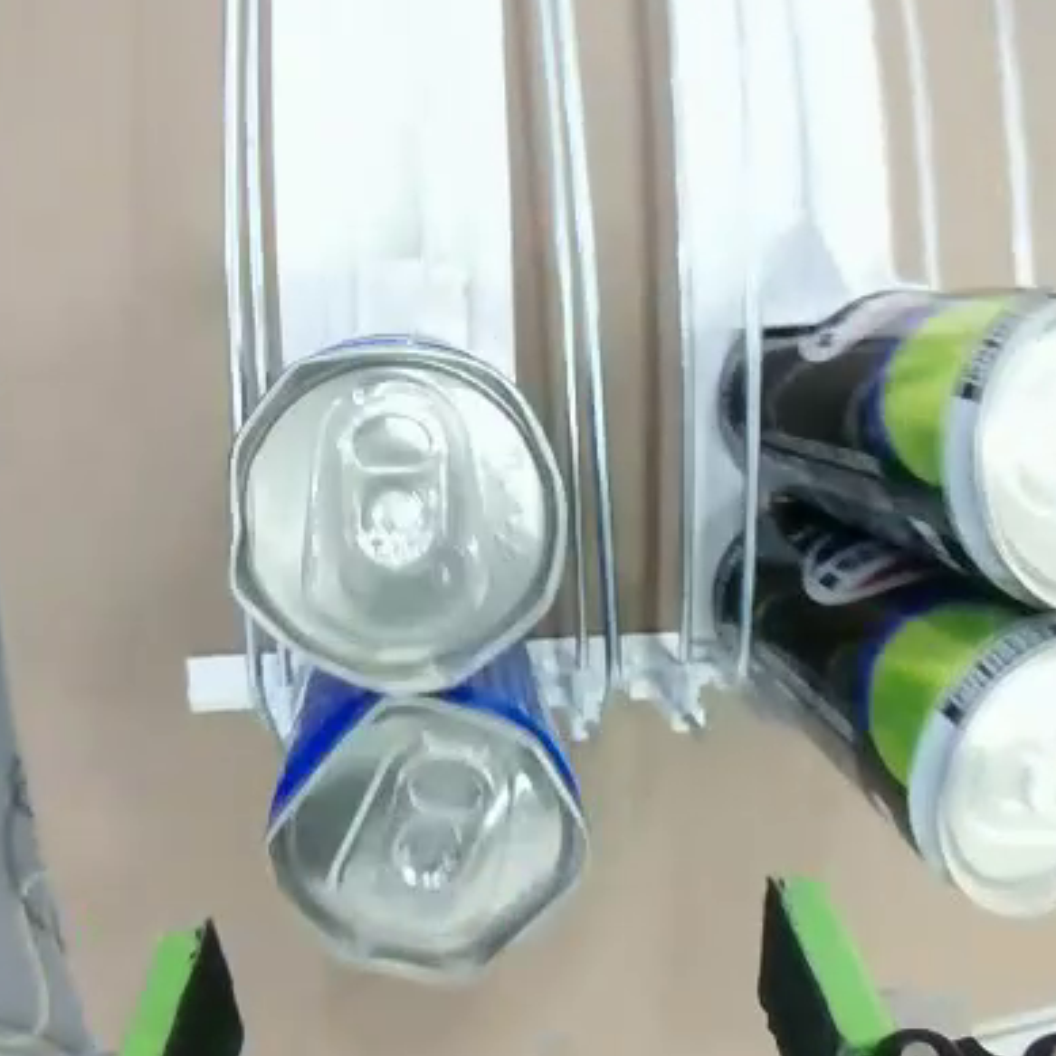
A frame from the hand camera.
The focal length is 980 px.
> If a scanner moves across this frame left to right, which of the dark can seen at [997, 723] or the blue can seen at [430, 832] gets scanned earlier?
the blue can
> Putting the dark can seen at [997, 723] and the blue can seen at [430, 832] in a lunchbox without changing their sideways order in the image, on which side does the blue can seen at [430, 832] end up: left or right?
left
